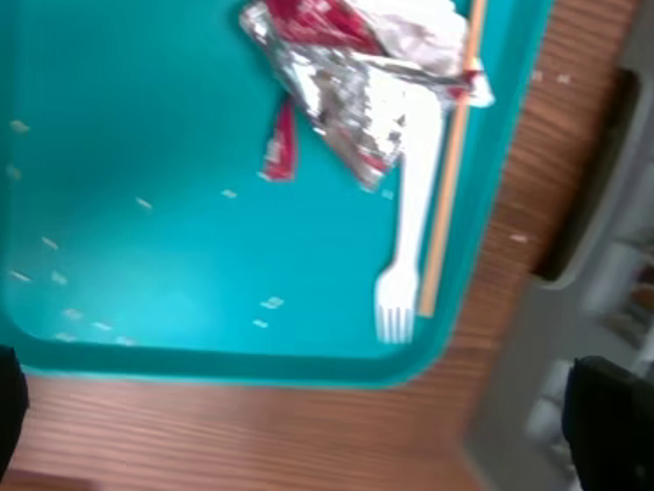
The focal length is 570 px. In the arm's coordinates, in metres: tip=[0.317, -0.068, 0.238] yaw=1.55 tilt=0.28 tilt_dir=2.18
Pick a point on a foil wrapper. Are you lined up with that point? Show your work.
Foil wrapper: pixel (348, 81)
Spot straight below the gripper: (197, 115)
Offset right in the picture ~ 0.077 m
Offset up in the picture ~ 0.023 m
Picture right, in the arm's axes = (cos(yaw), sin(yaw)) = (cos(1.55), sin(1.55)) = (0.021, 1.000)
Picture up, in the arm's axes = (-sin(yaw), cos(yaw)) = (-1.000, 0.021)
Move = offset right * picture right + offset up * picture up = 0.077 * (0.021, 1.000) + 0.023 * (-1.000, 0.021) = (-0.021, 0.077) m
Goal = tip + move = (0.317, -0.068) + (-0.021, 0.077) = (0.296, 0.009) m
Distance to move = sqrt((-0.021)**2 + 0.077**2) = 0.080 m
Lined up (within 0.02 m)? 0.080 >= 0.02, so no
